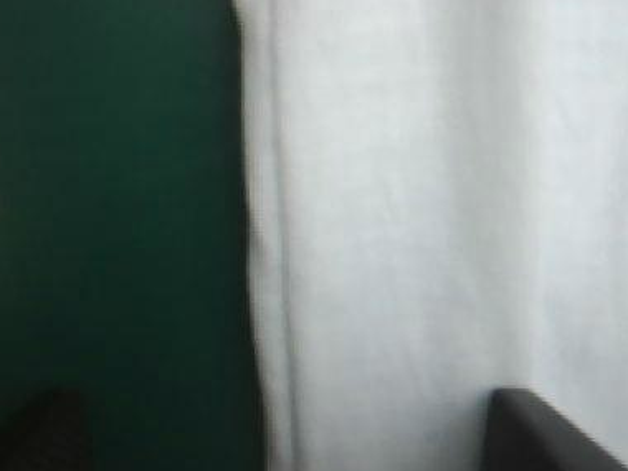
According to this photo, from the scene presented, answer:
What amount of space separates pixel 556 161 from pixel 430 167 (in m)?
0.02

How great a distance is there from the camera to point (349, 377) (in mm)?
119

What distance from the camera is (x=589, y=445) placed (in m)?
0.10

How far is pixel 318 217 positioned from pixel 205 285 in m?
0.02

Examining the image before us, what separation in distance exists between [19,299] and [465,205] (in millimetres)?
64

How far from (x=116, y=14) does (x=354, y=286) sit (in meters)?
0.05

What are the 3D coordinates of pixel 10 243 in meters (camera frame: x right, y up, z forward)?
(-0.042, -0.001, 0.111)

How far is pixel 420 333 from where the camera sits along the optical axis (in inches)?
4.68

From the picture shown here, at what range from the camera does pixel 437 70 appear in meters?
0.11

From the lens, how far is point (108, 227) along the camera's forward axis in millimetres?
112

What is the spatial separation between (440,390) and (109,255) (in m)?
0.05

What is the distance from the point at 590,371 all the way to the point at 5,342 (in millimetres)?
86

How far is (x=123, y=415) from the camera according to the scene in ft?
0.39

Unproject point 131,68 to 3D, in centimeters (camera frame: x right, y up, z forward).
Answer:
(-2.4, 2.2, 10.8)

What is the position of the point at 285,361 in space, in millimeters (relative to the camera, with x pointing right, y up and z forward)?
(-4, -18, 119)

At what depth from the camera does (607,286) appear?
0.12 metres

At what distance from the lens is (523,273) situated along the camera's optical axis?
0.390 ft

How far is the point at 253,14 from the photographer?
0.355ft
